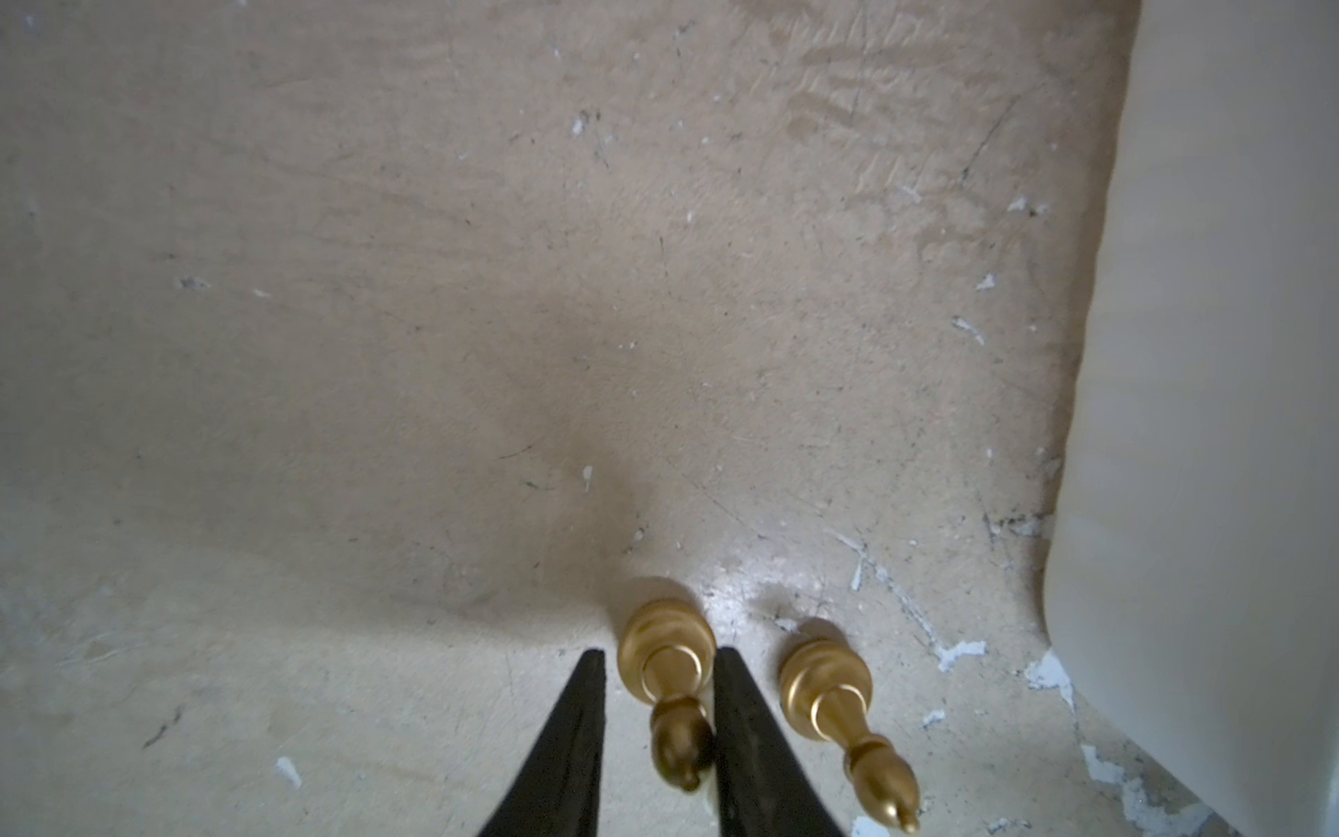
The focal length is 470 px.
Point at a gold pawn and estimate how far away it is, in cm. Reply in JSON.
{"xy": [667, 646], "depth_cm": 11.3}
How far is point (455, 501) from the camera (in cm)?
11.5
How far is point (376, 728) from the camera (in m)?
0.120
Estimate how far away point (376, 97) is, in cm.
10.3
